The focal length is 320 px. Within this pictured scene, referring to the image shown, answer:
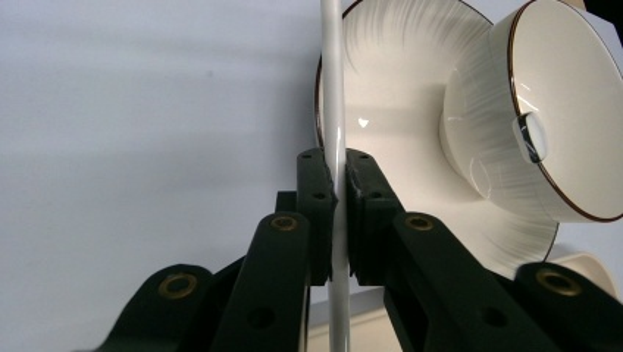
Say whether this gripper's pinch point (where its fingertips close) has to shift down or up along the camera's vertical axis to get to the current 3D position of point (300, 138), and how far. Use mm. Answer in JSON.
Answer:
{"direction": "up", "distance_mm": 22}

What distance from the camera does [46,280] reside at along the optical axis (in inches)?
4.54

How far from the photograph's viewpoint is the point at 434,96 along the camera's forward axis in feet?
0.69

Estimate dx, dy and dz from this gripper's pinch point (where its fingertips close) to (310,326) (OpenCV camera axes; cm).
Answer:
(-1.0, 6.7, 3.4)

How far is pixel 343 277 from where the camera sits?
0.315ft

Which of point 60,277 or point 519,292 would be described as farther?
point 60,277

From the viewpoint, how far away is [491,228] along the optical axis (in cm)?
20.1

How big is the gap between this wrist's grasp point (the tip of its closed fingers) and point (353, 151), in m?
0.01

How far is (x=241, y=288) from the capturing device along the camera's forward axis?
0.05 metres

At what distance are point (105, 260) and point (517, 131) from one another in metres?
0.16

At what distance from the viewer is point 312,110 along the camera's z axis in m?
0.18

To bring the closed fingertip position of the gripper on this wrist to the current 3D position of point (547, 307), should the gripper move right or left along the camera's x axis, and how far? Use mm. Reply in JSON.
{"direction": "right", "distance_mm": 31}

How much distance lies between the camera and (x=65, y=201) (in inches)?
4.83

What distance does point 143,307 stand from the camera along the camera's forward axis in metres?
0.05

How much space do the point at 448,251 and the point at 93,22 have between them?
0.17 m

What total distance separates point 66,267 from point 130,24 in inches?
4.31

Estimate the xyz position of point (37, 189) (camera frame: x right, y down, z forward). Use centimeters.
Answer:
(-10.4, 0.5, 12.0)

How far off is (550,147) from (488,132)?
8.6 cm

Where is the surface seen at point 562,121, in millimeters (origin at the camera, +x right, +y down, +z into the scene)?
(154, -34, 195)

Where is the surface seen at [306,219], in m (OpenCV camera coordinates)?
(-0.001, 0.010, 0.074)

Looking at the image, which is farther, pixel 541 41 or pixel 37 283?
pixel 541 41

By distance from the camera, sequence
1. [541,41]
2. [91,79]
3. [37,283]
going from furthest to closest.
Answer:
[541,41]
[91,79]
[37,283]

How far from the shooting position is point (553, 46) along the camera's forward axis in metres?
0.18

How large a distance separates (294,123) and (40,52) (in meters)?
0.11

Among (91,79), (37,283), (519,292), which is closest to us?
(519,292)

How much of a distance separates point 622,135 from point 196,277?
0.23 meters

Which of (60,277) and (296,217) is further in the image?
(60,277)
